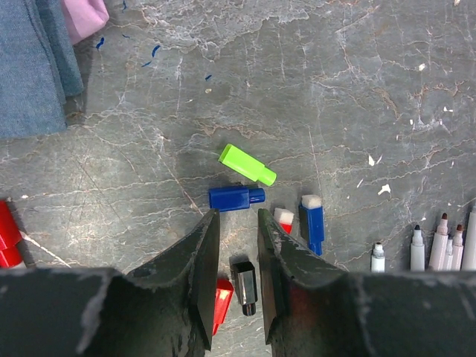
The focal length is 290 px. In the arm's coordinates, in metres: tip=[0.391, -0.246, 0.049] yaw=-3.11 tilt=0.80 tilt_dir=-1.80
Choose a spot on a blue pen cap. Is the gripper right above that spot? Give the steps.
Blue pen cap: at (235, 197)
Where the gripper would land: (228, 206)
Offset right in the picture ≈ 0.004 m
Offset up in the picture ≈ 0.005 m
Picture right, in the arm's axes = (cos(yaw), sin(yaw)) = (cos(-3.11), sin(-3.11)) = (-1.000, -0.032)
Picture up, in the arm's axes = (-sin(yaw), cos(yaw)) = (0.032, -1.000)
Move = offset right × picture right + offset up × picture up = 0.004 × (-1.000, -0.032) + 0.005 × (0.032, -1.000) = (-0.004, -0.005) m
New position = tip + move = (0.391, -0.246) + (-0.004, -0.005) = (0.387, -0.251) m
Distance to move = √((-0.004)² + (-0.005)²) = 0.006 m
Lined up (within 0.02 m)? 0.006 < 0.02, so yes
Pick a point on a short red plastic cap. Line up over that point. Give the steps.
Short red plastic cap: at (10, 236)
Where the gripper would land: (228, 206)
Offset right in the picture ≈ -0.113 m
Offset up in the picture ≈ -0.009 m
Picture right, in the arm's axes = (cos(yaw), sin(yaw)) = (cos(-3.11), sin(-3.11)) = (-1.000, -0.032)
Picture up, in the arm's axes = (-sin(yaw), cos(yaw)) = (0.032, -1.000)
Move = offset right × picture right + offset up × picture up = -0.113 × (-1.000, -0.032) + (-0.009) × (0.032, -1.000) = (0.113, 0.013) m
New position = tip + move = (0.391, -0.246) + (0.113, 0.013) = (0.504, -0.233) m
Distance to move = √(0.113² + 0.013²) = 0.114 m
Already lined up (within 0.02 m)? 0.114 ≥ 0.02, so no
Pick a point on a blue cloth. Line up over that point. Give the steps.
Blue cloth: at (39, 66)
Where the gripper would land: (228, 206)
Offset right in the picture ≈ -0.086 m
Offset up in the picture ≈ 0.069 m
Picture right, in the arm's axes = (cos(yaw), sin(yaw)) = (cos(-3.11), sin(-3.11)) = (-1.000, -0.032)
Picture up, in the arm's axes = (-sin(yaw), cos(yaw)) = (0.032, -1.000)
Move = offset right × picture right + offset up × picture up = -0.086 × (-1.000, -0.032) + 0.069 × (0.032, -1.000) = (0.088, -0.066) m
New position = tip + move = (0.391, -0.246) + (0.088, -0.066) = (0.479, -0.312) m
Distance to move = √(0.088² + (-0.066)²) = 0.110 m
Already lined up (within 0.02 m)? 0.110 ≥ 0.02, so no
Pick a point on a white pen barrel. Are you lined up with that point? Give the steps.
White pen barrel: at (440, 241)
Where the gripper would land: (228, 206)
Offset right in the picture ≈ 0.170 m
Offset up in the picture ≈ -0.039 m
Picture right, in the arm's axes = (cos(yaw), sin(yaw)) = (cos(-3.11), sin(-3.11)) = (-1.000, -0.032)
Picture up, in the arm's axes = (-sin(yaw), cos(yaw)) = (0.032, -1.000)
Move = offset right × picture right + offset up × picture up = 0.170 × (-1.000, -0.032) + (-0.039) × (0.032, -1.000) = (-0.171, 0.034) m
New position = tip + move = (0.391, -0.246) + (-0.171, 0.034) = (0.220, -0.212) m
Distance to move = √((-0.171)² + 0.034²) = 0.174 m
Lined up (within 0.02 m)? 0.174 ≥ 0.02, so no
